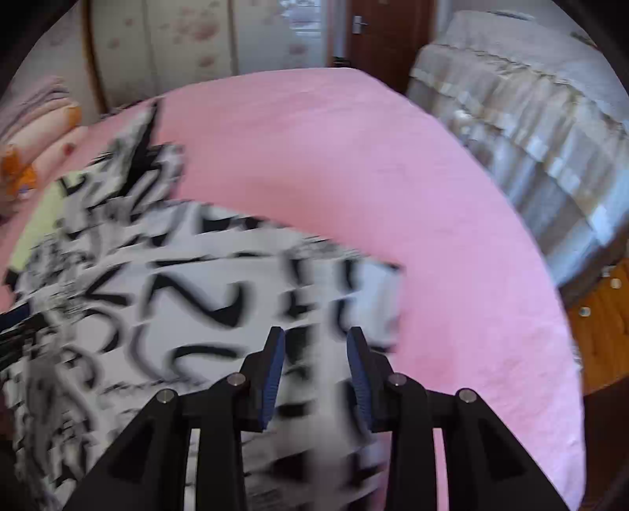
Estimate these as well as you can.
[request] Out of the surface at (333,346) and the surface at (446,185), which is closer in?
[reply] Of the two, the surface at (333,346) and the surface at (446,185), the one nearest the camera is the surface at (333,346).
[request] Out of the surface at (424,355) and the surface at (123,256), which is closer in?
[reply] Of the two, the surface at (424,355) and the surface at (123,256), the one nearest the camera is the surface at (424,355).
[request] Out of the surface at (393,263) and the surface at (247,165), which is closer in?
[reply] Of the two, the surface at (393,263) and the surface at (247,165), the one nearest the camera is the surface at (393,263).
